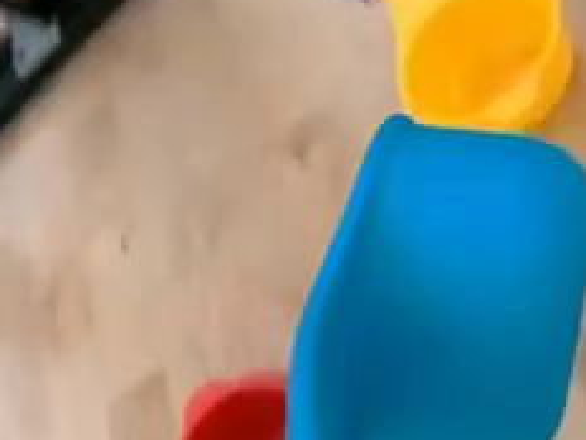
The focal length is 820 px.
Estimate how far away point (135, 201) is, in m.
0.499
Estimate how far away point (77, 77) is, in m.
0.591
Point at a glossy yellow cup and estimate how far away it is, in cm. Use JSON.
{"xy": [481, 34], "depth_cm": 32.9}
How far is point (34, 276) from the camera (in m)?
0.555
